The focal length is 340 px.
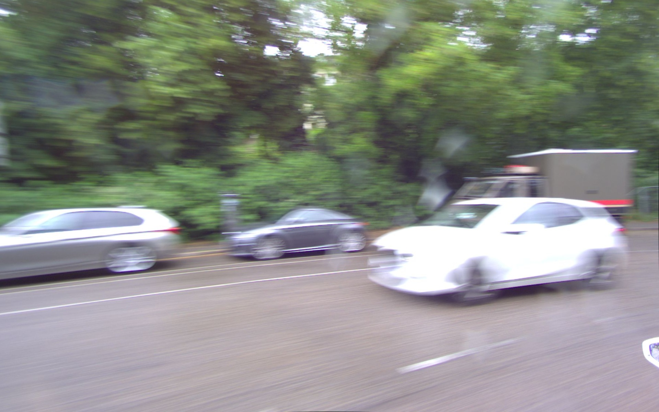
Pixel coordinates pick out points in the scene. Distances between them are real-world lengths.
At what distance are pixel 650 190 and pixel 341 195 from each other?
1626 cm

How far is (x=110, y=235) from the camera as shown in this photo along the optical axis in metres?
7.20

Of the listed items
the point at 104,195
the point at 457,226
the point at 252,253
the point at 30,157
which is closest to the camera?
the point at 457,226

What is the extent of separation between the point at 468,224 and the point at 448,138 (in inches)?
444

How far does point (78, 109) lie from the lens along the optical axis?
1255 cm

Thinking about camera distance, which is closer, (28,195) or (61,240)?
(61,240)

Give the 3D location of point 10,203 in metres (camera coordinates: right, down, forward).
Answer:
(-9.18, -0.13, 9.63)

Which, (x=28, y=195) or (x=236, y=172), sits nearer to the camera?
(x=28, y=195)

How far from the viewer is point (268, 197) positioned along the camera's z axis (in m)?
13.0

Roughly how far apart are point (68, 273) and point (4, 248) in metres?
1.11

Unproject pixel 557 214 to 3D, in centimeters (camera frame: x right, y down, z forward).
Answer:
(384, 10, 576)

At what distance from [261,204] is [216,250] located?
3.29 metres

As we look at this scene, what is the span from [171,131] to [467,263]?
1177 cm

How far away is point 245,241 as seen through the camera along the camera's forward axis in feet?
28.5

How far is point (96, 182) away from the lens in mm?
12817

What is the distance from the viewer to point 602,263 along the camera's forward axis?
19.9ft

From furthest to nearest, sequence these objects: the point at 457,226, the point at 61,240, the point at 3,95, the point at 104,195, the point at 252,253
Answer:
the point at 3,95 > the point at 104,195 > the point at 252,253 > the point at 61,240 > the point at 457,226

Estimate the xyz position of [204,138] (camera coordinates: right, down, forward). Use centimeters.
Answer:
(-541, -283, 1434)

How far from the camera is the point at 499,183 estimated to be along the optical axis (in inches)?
496

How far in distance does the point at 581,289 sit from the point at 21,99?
579 inches

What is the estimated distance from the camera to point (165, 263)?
26.0ft

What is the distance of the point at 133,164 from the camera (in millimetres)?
14130
